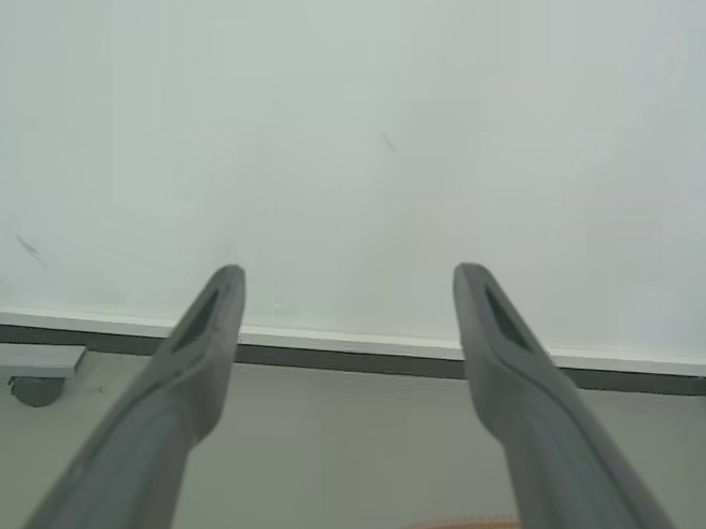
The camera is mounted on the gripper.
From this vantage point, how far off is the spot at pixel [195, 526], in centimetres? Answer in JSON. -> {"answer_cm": 56.2}
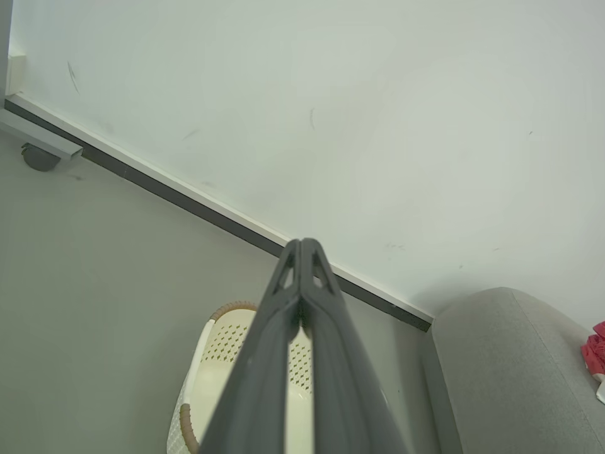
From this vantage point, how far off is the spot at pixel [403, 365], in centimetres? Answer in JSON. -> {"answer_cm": 78.0}
